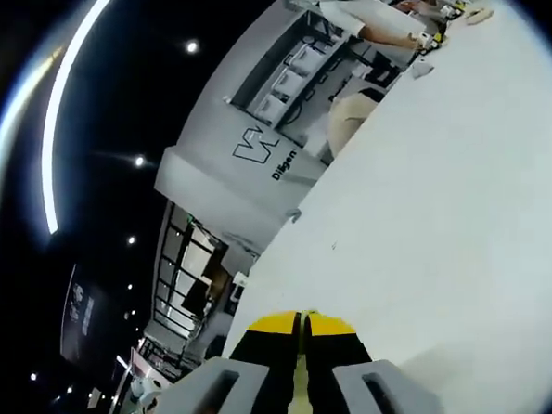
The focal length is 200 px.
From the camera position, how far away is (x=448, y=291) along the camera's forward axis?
0.383ft

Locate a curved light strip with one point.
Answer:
[56, 93]

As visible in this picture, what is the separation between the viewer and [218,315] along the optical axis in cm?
198.1

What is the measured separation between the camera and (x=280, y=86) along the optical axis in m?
1.753

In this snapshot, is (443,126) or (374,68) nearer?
(443,126)

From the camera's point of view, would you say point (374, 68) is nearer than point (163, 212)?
Yes

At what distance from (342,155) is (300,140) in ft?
5.733

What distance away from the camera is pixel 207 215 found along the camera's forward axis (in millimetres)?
2704

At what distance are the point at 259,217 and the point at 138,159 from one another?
1.832m

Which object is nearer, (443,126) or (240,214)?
(443,126)

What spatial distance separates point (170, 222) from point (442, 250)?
421.7 cm

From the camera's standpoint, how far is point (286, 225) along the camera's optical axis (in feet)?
3.285

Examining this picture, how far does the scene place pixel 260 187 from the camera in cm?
274.9

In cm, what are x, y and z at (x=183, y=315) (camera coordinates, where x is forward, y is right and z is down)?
(455.1, -274.9, 300.4)

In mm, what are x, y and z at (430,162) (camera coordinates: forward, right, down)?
(238, 246, -78)

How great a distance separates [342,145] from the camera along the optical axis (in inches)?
46.56

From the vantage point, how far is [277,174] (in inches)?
104.97

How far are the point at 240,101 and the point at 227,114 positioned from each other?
1.657 ft
